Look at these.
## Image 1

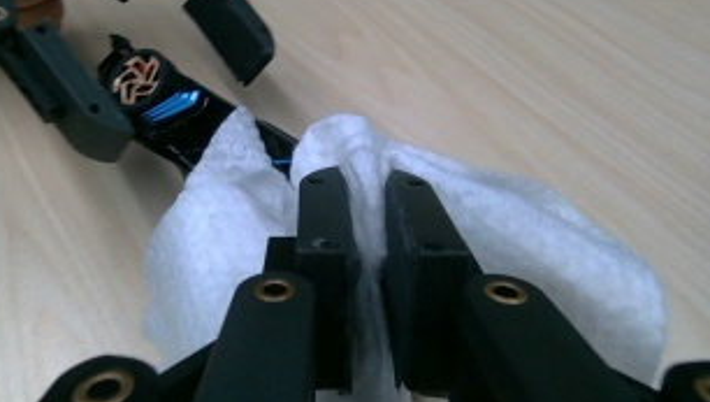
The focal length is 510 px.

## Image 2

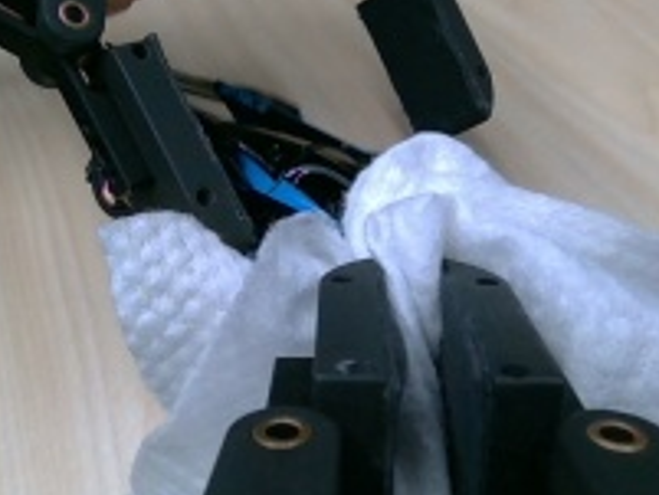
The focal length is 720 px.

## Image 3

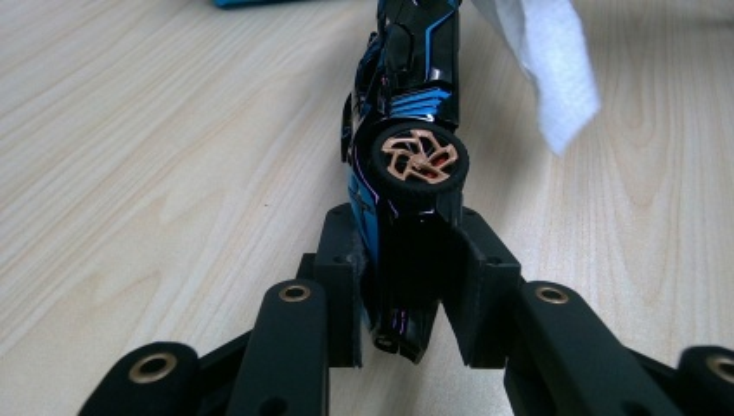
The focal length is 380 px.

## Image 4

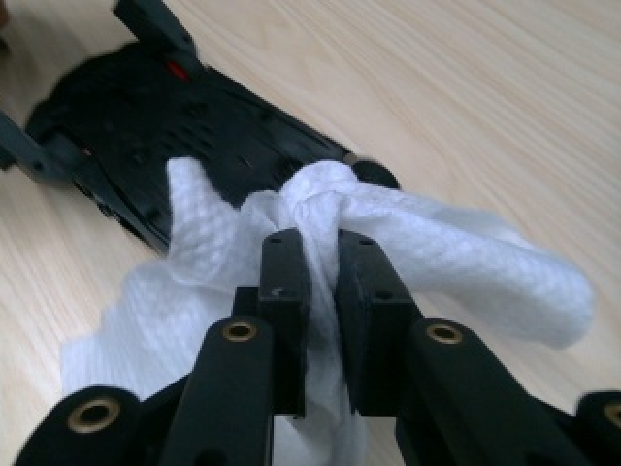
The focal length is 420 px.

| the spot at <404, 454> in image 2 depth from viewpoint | 87 mm |
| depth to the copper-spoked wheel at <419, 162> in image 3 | 70 mm |
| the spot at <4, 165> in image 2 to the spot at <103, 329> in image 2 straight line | 89 mm |
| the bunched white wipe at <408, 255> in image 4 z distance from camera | 110 mm |
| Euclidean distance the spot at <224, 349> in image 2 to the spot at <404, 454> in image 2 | 31 mm |
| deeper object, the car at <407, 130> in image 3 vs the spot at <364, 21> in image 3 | the spot at <364, 21> in image 3 |
